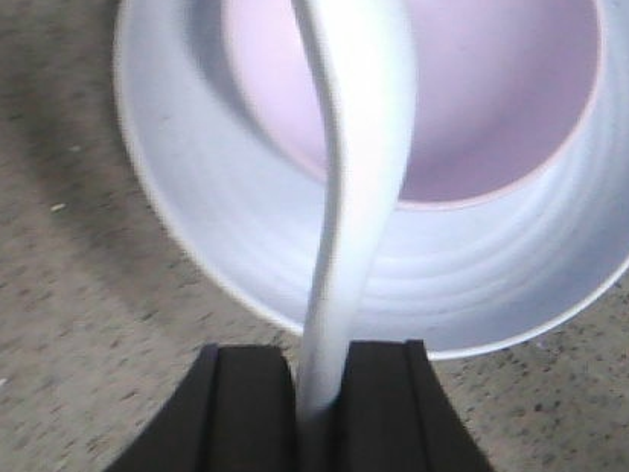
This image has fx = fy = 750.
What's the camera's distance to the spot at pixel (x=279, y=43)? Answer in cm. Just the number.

29.0

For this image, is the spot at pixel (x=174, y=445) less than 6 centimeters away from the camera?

Nope

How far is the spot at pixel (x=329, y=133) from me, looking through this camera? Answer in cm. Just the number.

10.0

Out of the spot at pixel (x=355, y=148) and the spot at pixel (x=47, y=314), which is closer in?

spot at pixel (x=355, y=148)

